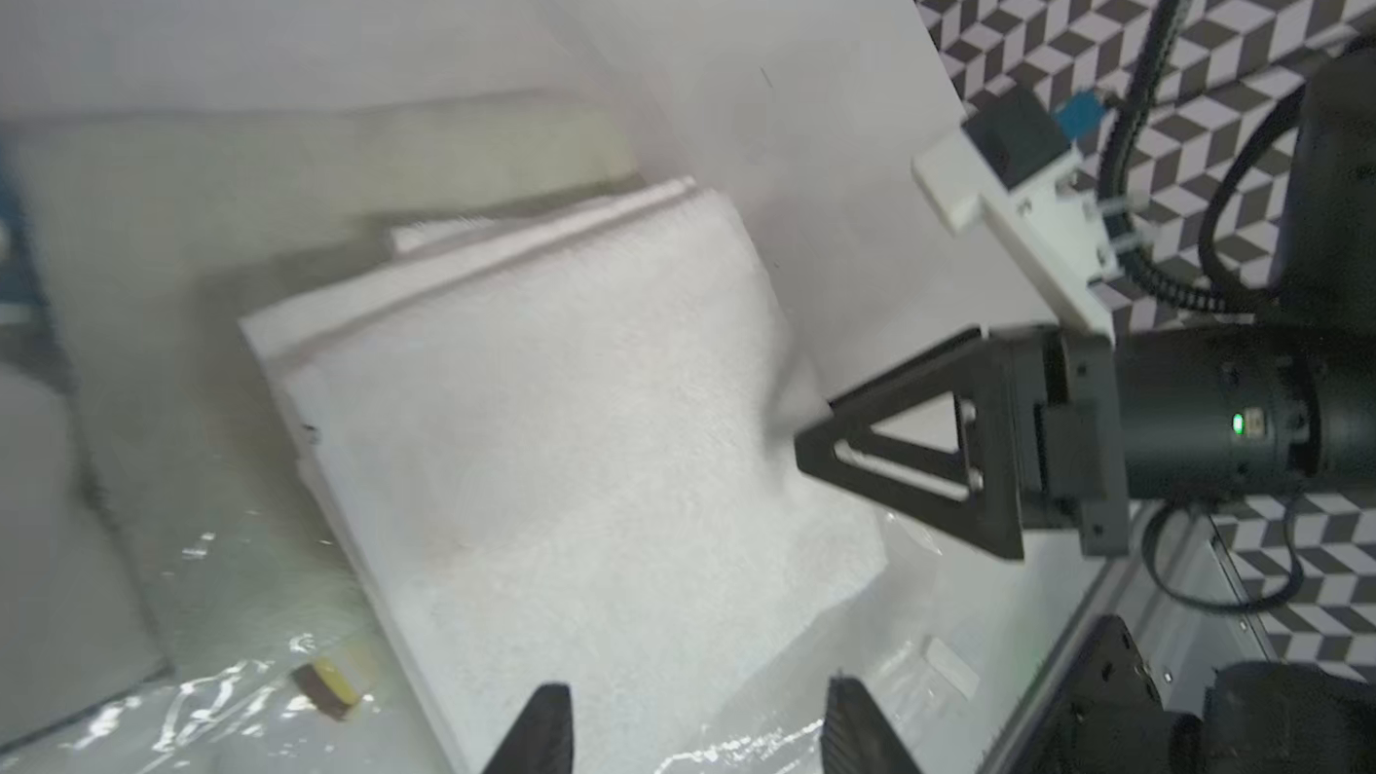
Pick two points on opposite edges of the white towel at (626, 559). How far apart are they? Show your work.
Real size ≈ 15.7 cm
Endpoints: (488, 268), (703, 721)
Apparent size = √((703 − 488)² + (721 − 268)²) = 501 px
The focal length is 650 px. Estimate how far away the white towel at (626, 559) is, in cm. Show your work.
Distance = focal length × real size ÷ apparent size = 650 × 15.7 ÷ 501 = 20.4 cm
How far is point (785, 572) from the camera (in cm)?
24.4
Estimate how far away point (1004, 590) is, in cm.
40.6
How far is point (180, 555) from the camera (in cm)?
19.3
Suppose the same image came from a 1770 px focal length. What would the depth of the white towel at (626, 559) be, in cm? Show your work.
Distance = focal length × real size ÷ apparent size = 1770 × 15.7 ÷ 501 = 55.5 cm
